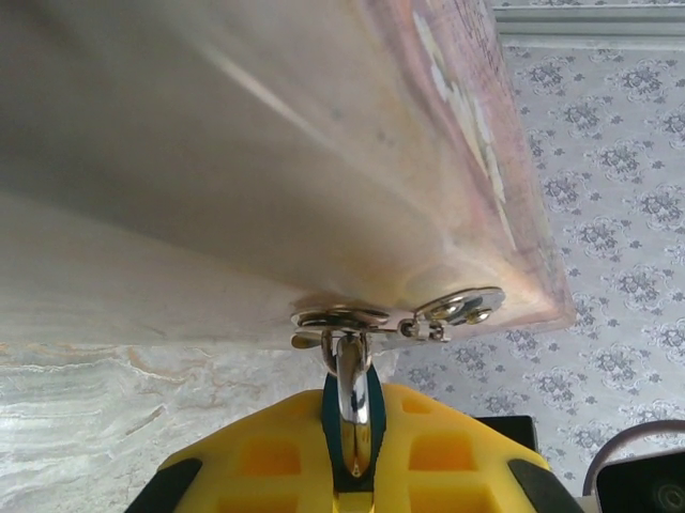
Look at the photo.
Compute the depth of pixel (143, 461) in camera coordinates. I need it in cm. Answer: 24.1 centimetres
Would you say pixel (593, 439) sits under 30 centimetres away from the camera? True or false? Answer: False
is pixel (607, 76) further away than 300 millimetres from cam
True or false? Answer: True
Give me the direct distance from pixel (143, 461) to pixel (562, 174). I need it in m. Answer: 0.631 metres
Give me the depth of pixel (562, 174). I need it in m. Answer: 0.620 metres
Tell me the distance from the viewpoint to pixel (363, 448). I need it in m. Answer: 0.068 metres
